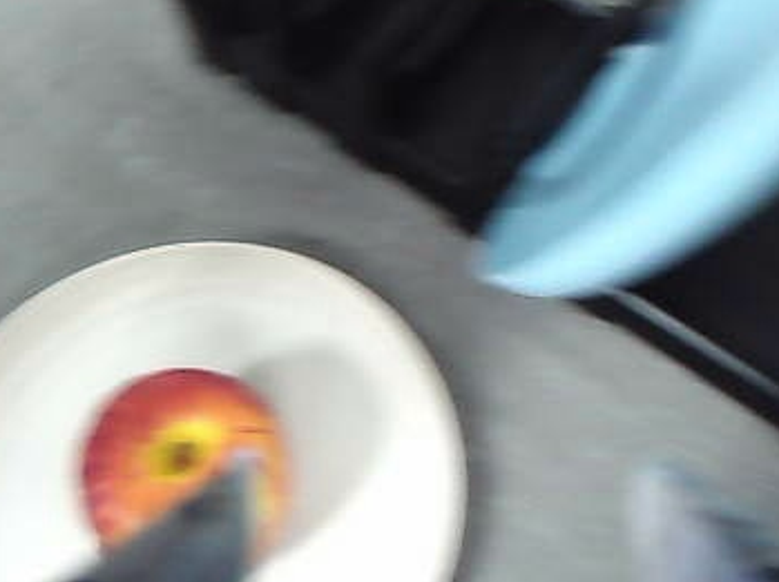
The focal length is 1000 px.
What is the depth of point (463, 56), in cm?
44.6
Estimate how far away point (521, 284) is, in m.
0.302
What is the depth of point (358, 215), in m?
0.431
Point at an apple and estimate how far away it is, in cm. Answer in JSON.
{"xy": [170, 431], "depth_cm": 32.9}
